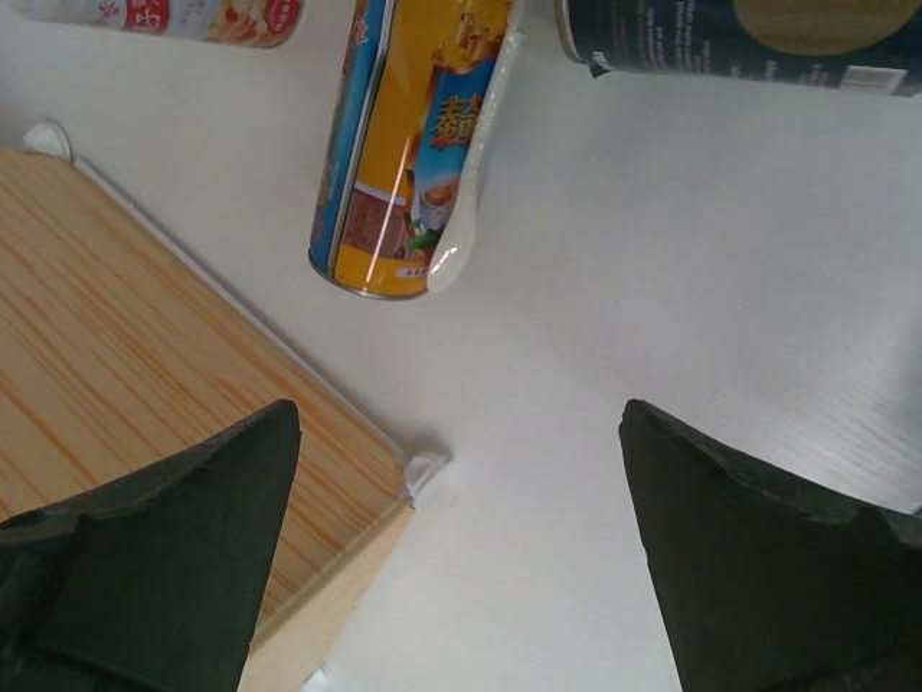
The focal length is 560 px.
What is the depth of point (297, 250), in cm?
35.7
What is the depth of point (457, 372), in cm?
32.5
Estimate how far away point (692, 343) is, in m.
0.25
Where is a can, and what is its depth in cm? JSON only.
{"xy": [421, 56], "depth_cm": 21.0}
